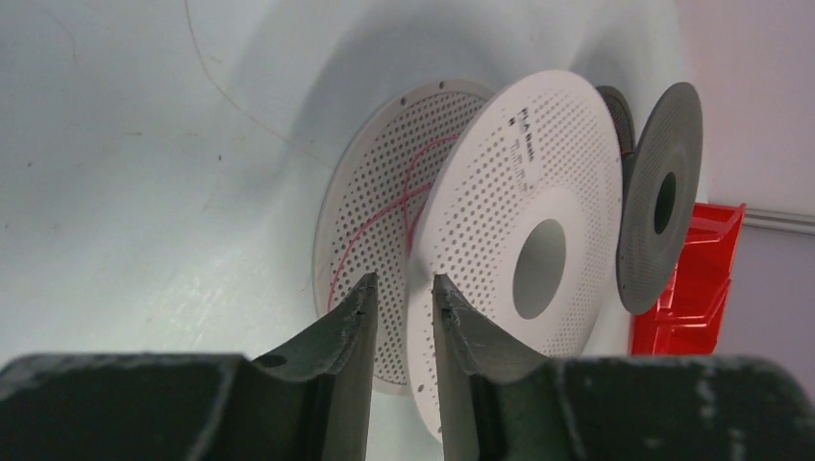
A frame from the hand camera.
Using a depth slice that isolates whichever of the white perforated spool at x=502, y=189 and the grey spool at x=660, y=170 is nearer, would the slice exclude the grey spool at x=660, y=170?
=> Yes
Using column numbers that increase to the right, is the column of the grey spool at x=660, y=170 the smaller number compared with the white perforated spool at x=502, y=189?
=> No
Would `dist(the grey spool at x=660, y=170) > dist(the white perforated spool at x=502, y=189)` evaluate to true, with dist measured from the camera?
=> Yes
If the photo were rotated 180 degrees, which side of the grey spool at x=660, y=170 would the white perforated spool at x=502, y=189 be on, left or right?
=> Right
